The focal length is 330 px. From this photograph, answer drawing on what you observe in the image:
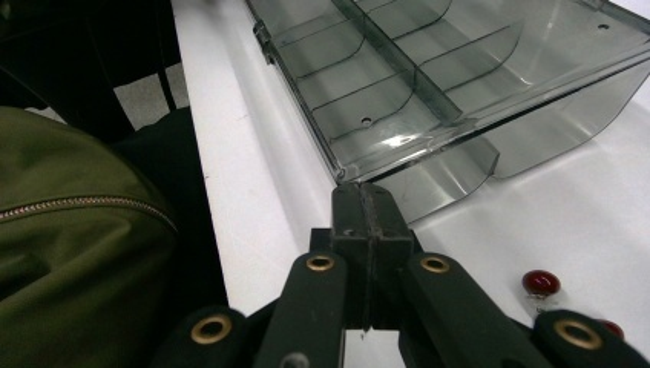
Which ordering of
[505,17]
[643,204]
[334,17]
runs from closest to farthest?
[643,204] < [505,17] < [334,17]

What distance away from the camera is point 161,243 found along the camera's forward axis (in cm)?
21.5

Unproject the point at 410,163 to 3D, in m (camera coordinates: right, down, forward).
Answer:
(0.027, -0.007, 0.107)

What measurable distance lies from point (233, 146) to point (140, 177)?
0.081 m

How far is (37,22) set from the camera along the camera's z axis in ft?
0.980

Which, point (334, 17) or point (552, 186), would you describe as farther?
point (334, 17)

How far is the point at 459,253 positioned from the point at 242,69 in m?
0.185

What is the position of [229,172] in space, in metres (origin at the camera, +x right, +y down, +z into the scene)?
(-0.052, -0.006, 0.182)

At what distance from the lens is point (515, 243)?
13.0 centimetres

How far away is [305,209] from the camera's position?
15.9 centimetres

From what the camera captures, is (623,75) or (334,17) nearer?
(623,75)

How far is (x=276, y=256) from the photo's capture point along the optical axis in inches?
5.85

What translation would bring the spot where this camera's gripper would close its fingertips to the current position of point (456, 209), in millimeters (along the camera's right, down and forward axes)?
(48, 4, 31)

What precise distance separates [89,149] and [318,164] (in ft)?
0.518

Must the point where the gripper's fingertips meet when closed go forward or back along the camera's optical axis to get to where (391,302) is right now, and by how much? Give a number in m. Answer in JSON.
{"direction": "back", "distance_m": 0.036}

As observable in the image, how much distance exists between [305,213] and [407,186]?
5.8cm

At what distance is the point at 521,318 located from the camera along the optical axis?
0.379 feet

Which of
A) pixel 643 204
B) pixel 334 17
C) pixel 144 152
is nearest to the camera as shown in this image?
pixel 643 204

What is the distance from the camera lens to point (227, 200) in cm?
17.2

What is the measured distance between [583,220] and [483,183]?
0.038 metres

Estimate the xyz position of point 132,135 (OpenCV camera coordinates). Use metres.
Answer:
(-0.198, -0.050, 0.343)

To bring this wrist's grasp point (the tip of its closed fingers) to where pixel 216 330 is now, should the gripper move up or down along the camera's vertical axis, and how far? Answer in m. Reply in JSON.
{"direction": "down", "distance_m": 0.018}

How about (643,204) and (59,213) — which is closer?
(643,204)

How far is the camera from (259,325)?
61mm

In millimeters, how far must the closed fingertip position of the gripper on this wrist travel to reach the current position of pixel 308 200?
52

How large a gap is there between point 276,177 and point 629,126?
0.165 meters

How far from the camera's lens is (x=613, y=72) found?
110 millimetres
